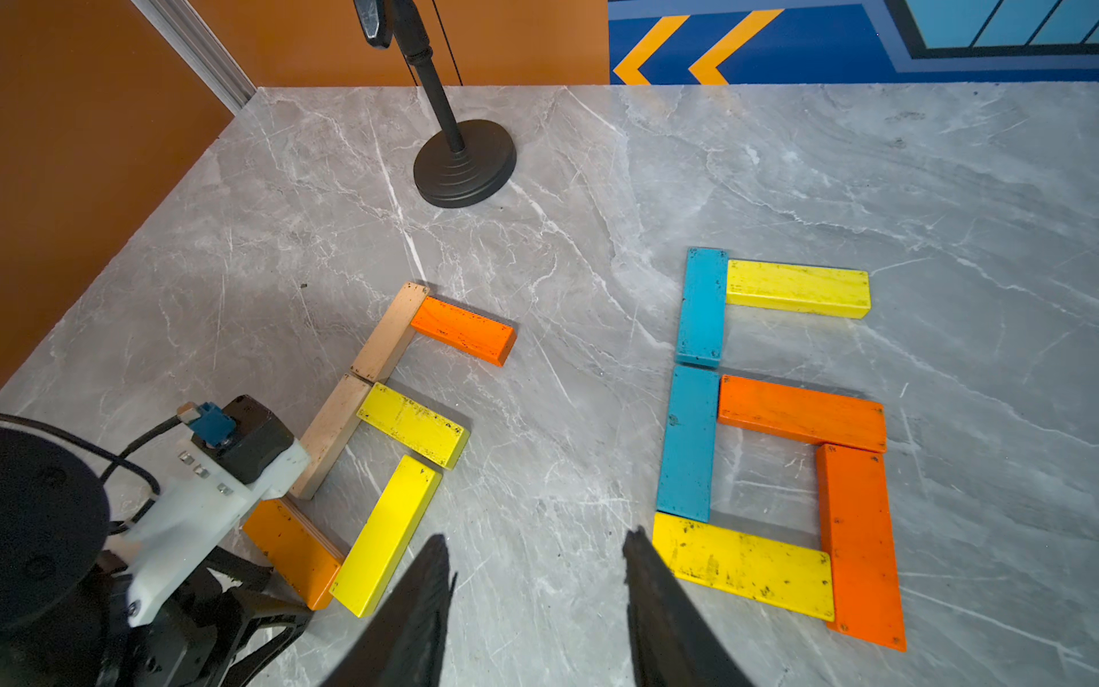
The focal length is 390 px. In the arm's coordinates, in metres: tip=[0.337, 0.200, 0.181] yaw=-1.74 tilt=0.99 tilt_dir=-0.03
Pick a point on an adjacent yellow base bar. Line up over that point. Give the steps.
Adjacent yellow base bar: pixel (744, 565)
Spot straight below the gripper: (596, 565)
Error right in the image: about 0.082 m
Error up in the image: about 0.000 m
Image right, in the arm's axes = (cos(yaw), sin(yaw)) = (cos(-1.74), sin(-1.74)) = (-0.168, -0.986)
Image up, in the arm's axes = (-sin(yaw), cos(yaw)) = (0.986, -0.168)
Move = error right * image right + error up * image up = 0.082 * (-0.168, -0.986) + 0.000 * (0.986, -0.168) = (-0.014, -0.081) m
Target = tip + move = (0.337, 0.200) + (-0.014, -0.081) = (0.323, 0.119) m
Length of the move = sqrt((-0.014)^2 + (-0.081)^2) = 0.082 m
Lined up to begin with (within 0.02 m)? 0.082 >= 0.02, so no
